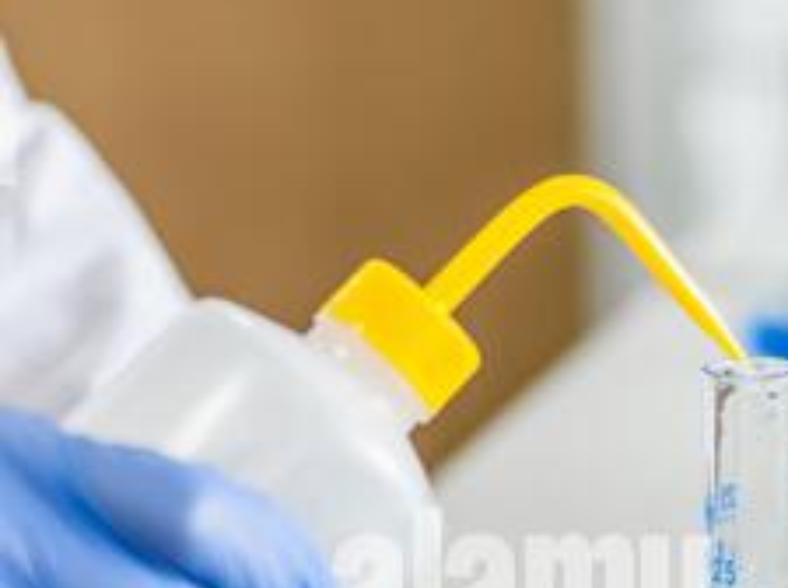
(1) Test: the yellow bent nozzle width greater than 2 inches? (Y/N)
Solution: N.
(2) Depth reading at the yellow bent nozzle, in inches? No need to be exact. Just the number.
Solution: 37
